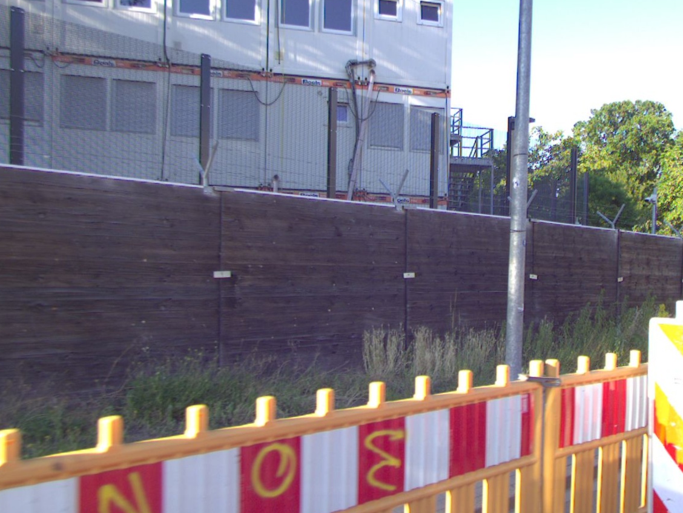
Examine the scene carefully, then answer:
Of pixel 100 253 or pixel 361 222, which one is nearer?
pixel 100 253

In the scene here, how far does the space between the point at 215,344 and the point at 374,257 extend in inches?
85.7

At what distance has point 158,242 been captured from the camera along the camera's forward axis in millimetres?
5929

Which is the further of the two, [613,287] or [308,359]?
[613,287]

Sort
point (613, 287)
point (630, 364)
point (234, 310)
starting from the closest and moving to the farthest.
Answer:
point (234, 310) < point (630, 364) < point (613, 287)

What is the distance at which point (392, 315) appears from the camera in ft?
24.5

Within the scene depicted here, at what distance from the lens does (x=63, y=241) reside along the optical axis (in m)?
5.46

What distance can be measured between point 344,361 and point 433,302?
153cm

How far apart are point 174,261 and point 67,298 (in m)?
0.97

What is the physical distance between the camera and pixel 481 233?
27.4ft

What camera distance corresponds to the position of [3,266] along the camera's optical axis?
5199 mm

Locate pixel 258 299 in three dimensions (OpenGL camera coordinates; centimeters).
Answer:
(-86, -44, -646)

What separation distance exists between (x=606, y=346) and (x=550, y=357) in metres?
0.92

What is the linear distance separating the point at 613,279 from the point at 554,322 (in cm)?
237

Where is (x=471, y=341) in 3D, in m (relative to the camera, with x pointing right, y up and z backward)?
(1.78, -1.11, -7.99)

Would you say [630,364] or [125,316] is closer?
[125,316]

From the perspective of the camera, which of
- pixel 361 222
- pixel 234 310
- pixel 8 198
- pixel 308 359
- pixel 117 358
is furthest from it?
pixel 361 222

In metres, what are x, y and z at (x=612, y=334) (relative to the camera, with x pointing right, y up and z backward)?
(3.98, -1.10, -8.43)

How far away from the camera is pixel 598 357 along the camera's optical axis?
305 inches

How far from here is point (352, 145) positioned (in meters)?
15.8

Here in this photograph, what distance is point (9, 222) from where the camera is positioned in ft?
17.2

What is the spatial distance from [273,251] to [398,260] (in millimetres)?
1775

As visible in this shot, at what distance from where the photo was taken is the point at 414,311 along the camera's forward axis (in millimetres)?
7638
